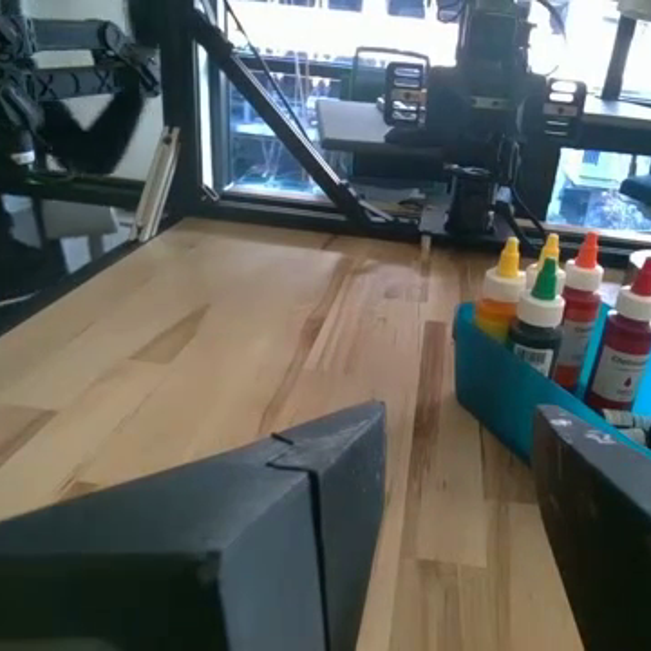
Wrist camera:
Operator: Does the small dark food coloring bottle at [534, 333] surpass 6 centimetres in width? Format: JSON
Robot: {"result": false}
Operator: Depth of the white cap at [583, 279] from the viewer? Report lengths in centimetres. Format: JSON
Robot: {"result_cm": 41.3}
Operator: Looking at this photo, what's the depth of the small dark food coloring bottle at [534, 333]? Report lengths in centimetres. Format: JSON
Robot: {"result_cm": 35.4}
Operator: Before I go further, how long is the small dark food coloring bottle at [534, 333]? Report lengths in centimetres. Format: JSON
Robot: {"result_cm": 5.6}
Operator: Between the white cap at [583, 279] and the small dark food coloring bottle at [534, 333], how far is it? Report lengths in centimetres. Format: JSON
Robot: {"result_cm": 8.5}
